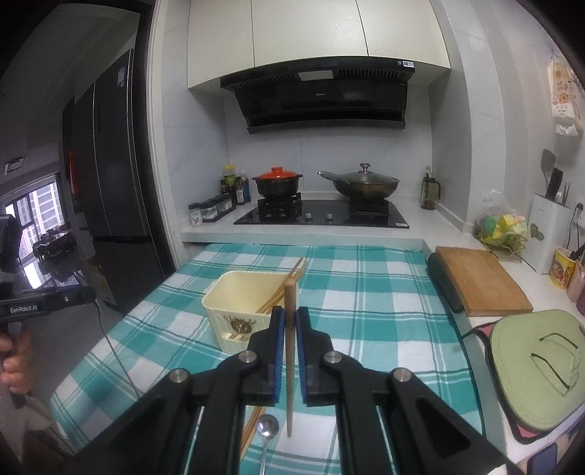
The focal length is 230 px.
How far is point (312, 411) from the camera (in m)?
0.290
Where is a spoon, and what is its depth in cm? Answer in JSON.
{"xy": [267, 426], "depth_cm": 25.6}
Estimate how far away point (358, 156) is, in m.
1.156
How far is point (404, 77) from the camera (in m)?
0.684
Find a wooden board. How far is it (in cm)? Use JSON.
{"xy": [480, 296], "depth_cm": 35.4}
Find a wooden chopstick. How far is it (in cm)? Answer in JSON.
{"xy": [248, 432], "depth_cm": 25.5}
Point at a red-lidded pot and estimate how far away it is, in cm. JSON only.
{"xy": [277, 183], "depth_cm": 100.5}
